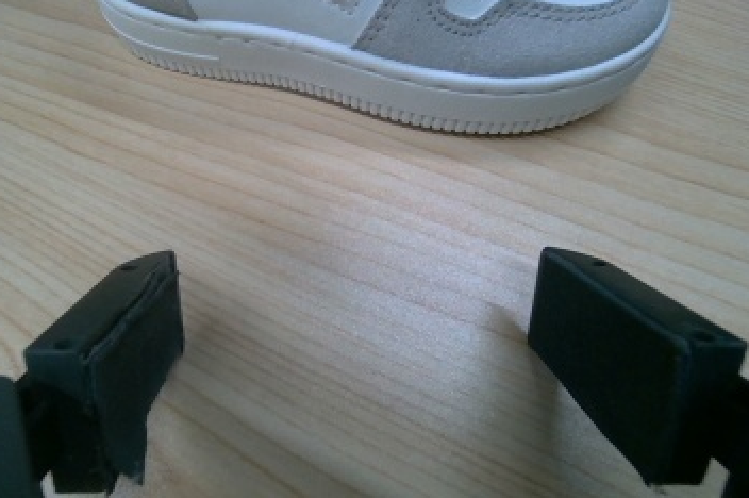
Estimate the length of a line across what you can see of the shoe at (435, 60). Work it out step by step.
Real span ~ 14.5 cm
Opposite edges: (147, 60), (647, 60)
Span in the image = 647 - 147 = 500 px
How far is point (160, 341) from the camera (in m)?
0.079
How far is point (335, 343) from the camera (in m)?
0.105
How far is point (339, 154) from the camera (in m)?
0.132
